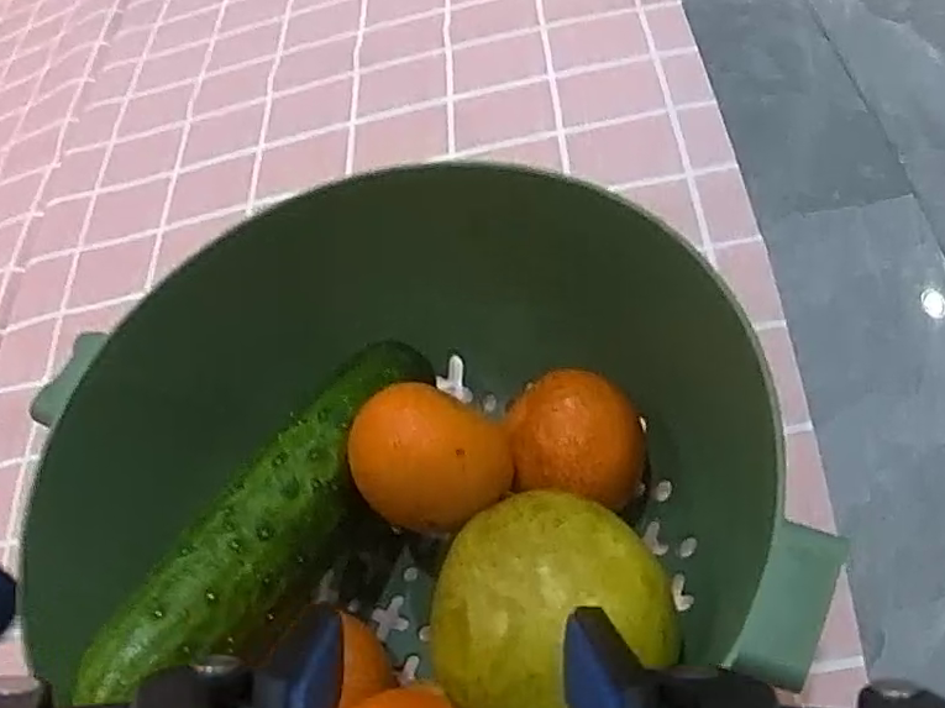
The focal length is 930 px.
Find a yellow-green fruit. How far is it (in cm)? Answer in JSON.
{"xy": [546, 555], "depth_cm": 20.7}
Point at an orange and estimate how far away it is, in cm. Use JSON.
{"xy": [423, 454], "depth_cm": 23.0}
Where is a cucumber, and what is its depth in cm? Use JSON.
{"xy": [272, 533], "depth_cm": 23.5}
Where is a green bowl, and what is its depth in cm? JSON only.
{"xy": [505, 269], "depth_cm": 27.3}
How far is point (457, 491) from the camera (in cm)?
23.1
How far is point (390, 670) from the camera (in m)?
0.248
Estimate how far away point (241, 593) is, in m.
0.223
